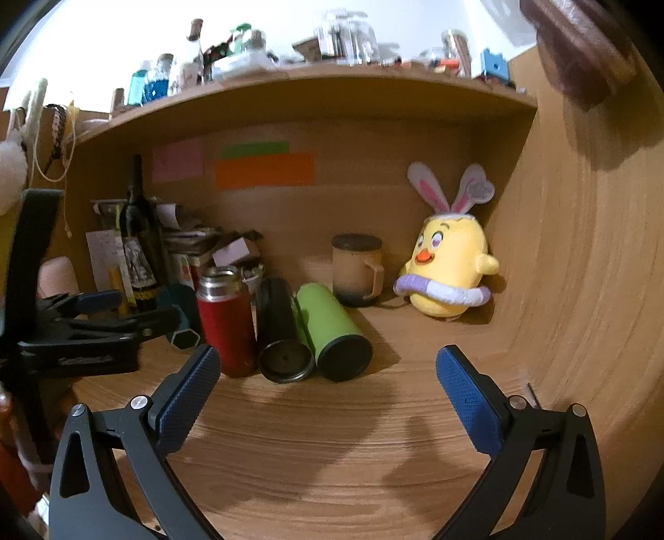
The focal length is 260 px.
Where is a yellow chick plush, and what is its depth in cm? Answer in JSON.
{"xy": [448, 270], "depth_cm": 35.4}
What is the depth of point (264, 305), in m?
0.35
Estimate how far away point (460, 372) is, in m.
0.09
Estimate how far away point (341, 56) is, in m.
0.34
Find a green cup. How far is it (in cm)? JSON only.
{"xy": [332, 332], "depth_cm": 27.6}
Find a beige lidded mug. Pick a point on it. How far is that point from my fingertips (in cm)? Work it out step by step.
Where the fingertips would meet: pixel (329, 347), depth ≈ 12.9 cm
Beige lidded mug: pixel (359, 270), depth ≈ 42.4 cm
Forward = object depth − fingertip depth = 42.4 − 12.9 = 29.5 cm
Right of the fingertips ≈ 5.3 cm
Down from the fingertips ≈ -4.6 cm
Total distance = √(forward² + right² + down²) = √(29.5² + 5.3² + (-4.6)²) = 30.3 cm
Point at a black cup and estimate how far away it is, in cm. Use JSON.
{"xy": [282, 332], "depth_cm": 27.5}
